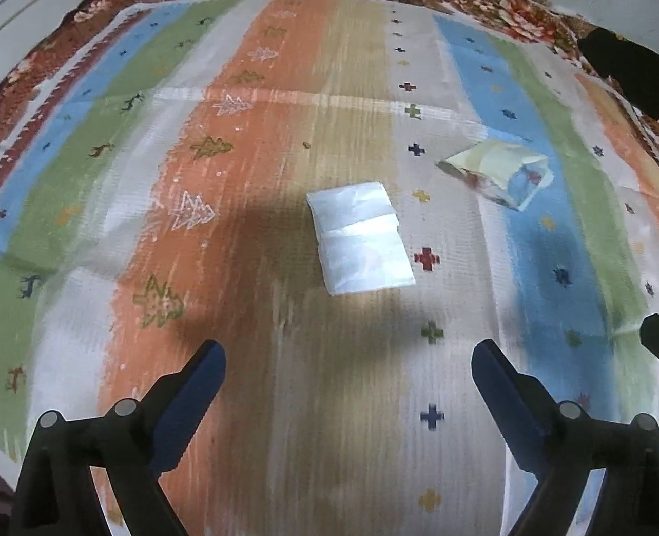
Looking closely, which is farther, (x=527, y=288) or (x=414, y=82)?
(x=414, y=82)

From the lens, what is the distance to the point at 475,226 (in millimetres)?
246

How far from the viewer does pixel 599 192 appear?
29.1cm

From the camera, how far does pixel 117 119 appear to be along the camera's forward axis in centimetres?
28.1

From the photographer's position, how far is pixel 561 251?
24.5 cm

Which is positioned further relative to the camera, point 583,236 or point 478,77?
point 478,77

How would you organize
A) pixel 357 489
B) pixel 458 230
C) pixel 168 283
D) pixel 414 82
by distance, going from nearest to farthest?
pixel 357 489 → pixel 168 283 → pixel 458 230 → pixel 414 82

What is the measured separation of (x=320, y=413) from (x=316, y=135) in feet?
0.769

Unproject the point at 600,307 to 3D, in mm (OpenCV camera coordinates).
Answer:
(263, 41, 222)

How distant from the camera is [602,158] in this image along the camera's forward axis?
32.6cm

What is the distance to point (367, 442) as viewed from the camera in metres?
0.171

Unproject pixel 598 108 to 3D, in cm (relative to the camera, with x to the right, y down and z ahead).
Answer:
(54.9, -32.8, 40.7)

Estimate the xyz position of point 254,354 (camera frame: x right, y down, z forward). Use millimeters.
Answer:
(-48, 55, 192)

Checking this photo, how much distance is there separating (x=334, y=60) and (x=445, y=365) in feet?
1.212

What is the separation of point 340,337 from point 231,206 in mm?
132

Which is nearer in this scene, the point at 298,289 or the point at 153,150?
the point at 298,289

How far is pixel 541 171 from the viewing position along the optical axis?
11.34 inches

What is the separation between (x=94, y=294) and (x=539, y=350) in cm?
34.9

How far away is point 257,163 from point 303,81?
0.138m

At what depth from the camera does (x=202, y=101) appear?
0.964 ft

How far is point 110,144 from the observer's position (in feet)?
0.863

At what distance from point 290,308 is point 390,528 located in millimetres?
162

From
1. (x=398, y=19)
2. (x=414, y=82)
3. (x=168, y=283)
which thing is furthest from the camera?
(x=398, y=19)
